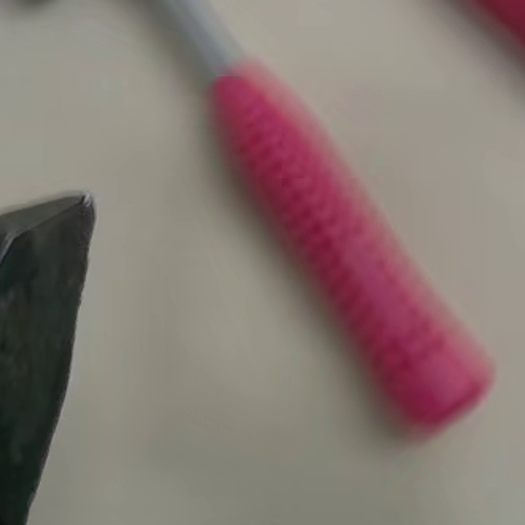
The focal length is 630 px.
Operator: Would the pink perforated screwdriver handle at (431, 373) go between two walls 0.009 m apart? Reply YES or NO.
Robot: NO.
